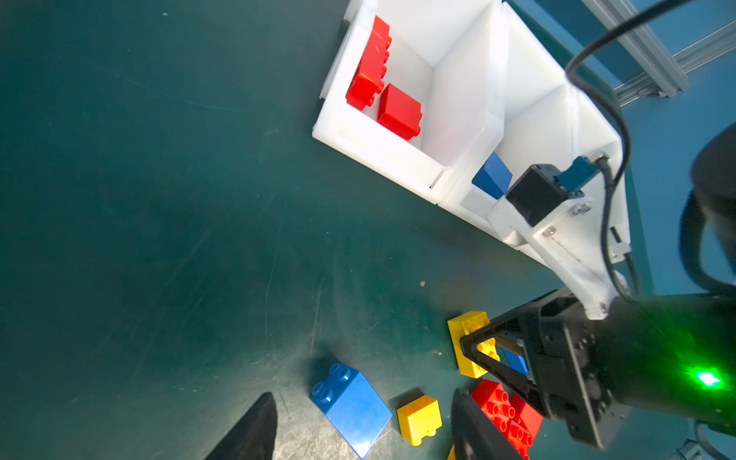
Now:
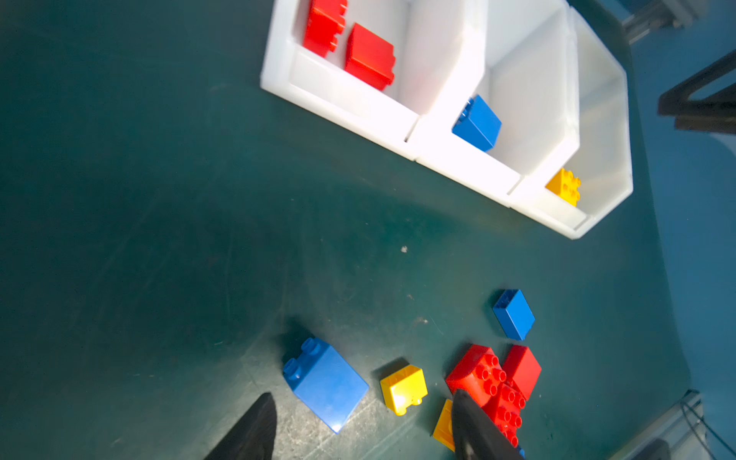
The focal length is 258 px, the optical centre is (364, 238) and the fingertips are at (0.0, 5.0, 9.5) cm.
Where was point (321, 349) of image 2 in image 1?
[351, 374]
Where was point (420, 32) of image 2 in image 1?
[444, 94]
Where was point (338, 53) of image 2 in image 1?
[373, 107]
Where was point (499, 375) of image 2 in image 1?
[508, 411]
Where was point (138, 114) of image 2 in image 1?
[204, 152]
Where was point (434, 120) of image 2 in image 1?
[458, 173]
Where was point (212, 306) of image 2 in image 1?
[252, 326]
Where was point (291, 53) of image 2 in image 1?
[341, 111]
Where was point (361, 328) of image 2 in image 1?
[381, 357]
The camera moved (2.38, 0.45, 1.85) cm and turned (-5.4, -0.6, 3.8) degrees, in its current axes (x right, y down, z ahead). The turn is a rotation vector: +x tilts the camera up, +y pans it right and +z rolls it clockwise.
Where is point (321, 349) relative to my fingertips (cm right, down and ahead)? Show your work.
Match in image 1: (351, 374)
Lens distortion: small
Without the rotation = (351, 374) rotated by (5.4, 0.6, -3.8) degrees = (362, 345)
Shift in x = 362 - 321 = 41 px
Pixels from centre = 362 - 364 = -2 px
Depth = (focal length * move right - pixels from centre * move ahead) / shift = (258 * 2.38 - (-2) * 1.85) / 41 = (614.04 - (-3.7)) / 41 = 617.74 / 41 = 15.1 cm
Right of the camera: about -2.6 cm
Down from the camera: about 6.0 cm
From the fingertips = (right, down, depth) - fingertips = (-2.6, 6.0, 15.1) - (0.0, 5.0, 9.5) = (-2.6, 1.0, 5.6) cm
Between the fingers? no
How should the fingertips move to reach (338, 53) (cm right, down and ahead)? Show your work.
Match in image 1: (373, 107)
Lens distortion: small
Without the rotation = (373, 107) rotated by (5.4, 0.6, -3.8) degrees = (366, 74)
Shift in x = 366 - 338 = 28 px
Pixels from centre = 366 - 364 = 2 px
Depth = (focal length * move right - pixels from centre * move ahead) / shift = (258 * 2.38 - 2 * 1.85) / 28 = (614.04 - 3.7) / 28 = 610.34 / 28 = 21.8 cm
Right of the camera: about -2.2 cm
Down from the camera: about -14.7 cm
From the fingertips = (right, down, depth) - fingertips = (-2.2, -14.7, 21.8) - (0.0, 5.0, 9.5) = (-2.2, -19.7, 12.3) cm
Between the fingers? no
